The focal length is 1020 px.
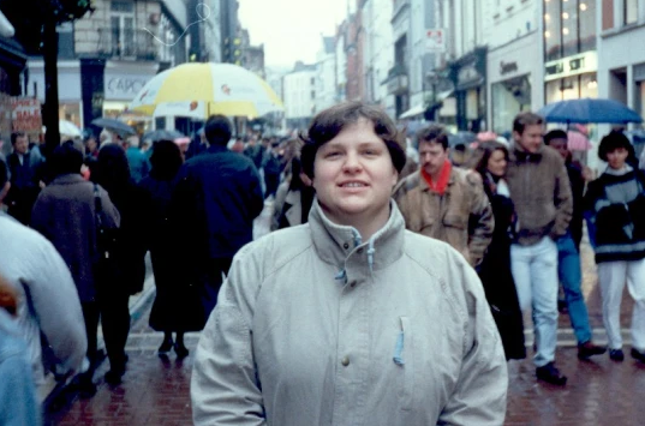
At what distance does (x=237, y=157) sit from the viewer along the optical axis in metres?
8.76

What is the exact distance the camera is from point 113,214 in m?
7.55

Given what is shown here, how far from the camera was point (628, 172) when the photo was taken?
795cm

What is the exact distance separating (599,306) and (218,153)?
14.7ft

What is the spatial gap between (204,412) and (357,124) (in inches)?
33.3

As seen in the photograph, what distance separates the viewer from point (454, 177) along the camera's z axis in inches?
253

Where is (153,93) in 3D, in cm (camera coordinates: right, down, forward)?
(-184, -131, 1114)

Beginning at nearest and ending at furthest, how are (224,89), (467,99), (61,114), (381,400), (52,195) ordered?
(381,400) → (52,195) → (224,89) → (61,114) → (467,99)

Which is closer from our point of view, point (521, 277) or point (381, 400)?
point (381, 400)

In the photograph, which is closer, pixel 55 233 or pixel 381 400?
pixel 381 400

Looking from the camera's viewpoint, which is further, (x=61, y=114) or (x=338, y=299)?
(x=61, y=114)

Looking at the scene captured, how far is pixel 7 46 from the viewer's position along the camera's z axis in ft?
49.7

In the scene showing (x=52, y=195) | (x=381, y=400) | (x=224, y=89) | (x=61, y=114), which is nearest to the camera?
(x=381, y=400)

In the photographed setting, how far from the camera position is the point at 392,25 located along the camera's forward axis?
75412 millimetres

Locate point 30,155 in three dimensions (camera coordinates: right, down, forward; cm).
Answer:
(-428, -85, 1514)

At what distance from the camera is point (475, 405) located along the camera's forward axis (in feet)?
8.65

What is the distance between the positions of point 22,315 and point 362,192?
182 cm

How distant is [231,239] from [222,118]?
110 cm

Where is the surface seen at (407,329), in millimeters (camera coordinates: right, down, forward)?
(215, 294, 2558)

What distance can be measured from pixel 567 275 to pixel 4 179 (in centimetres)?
521

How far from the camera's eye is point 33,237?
403cm

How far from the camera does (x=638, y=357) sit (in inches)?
314

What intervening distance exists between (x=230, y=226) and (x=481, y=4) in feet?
106
